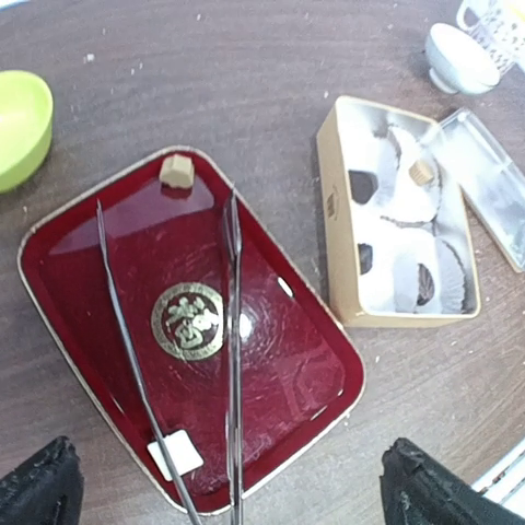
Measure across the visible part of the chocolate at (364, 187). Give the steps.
True span ≈ 2.7 cm
Edge pixels: (362, 171), (366, 203)
Apparent span = √((366 - 362)² + (203 - 171)²) = 32 px
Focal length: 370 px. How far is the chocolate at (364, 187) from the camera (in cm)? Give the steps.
Distance from the camera = focal length × true span / apparent span = 370 × 2.7 / 32 = 31.2 cm
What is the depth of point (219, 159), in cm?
30.5
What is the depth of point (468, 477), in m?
0.25
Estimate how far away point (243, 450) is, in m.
0.24
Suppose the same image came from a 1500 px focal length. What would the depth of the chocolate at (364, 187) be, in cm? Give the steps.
Distance from the camera = focal length × true span / apparent span = 1500 × 2.7 / 32 = 126.6 cm
